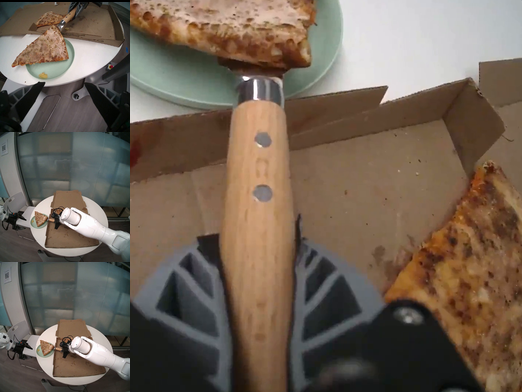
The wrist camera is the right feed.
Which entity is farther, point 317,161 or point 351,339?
point 317,161

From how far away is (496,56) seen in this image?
0.37 meters

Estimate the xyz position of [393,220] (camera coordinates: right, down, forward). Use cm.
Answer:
(4.2, 1.5, 23.2)

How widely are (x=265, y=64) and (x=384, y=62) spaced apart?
0.542ft

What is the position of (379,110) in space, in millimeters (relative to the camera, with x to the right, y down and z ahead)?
(35, -53, 229)

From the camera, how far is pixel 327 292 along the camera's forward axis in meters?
0.09

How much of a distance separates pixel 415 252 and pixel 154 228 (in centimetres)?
15.2

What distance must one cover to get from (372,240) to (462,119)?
0.12m

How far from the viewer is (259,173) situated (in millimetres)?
106

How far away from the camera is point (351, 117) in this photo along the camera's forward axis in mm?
217

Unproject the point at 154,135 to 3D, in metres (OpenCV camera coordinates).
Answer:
(-0.074, -0.025, 0.145)

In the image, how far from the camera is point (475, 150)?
0.26 m

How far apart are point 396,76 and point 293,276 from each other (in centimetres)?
22.5

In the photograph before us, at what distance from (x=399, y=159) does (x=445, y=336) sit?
183 millimetres

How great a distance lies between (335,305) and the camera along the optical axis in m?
0.09

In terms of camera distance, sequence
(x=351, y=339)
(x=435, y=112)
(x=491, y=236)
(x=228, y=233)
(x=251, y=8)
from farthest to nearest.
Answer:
(x=435, y=112) > (x=491, y=236) > (x=251, y=8) > (x=228, y=233) > (x=351, y=339)

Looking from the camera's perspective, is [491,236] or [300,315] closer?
[300,315]

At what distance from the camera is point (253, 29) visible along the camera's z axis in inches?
5.55

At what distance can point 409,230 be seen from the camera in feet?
0.78

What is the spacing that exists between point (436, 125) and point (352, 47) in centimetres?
8.8

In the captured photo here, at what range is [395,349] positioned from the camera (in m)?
0.07

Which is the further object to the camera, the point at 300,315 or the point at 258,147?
the point at 258,147

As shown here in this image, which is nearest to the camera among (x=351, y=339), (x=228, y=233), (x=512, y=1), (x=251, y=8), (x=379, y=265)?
(x=351, y=339)
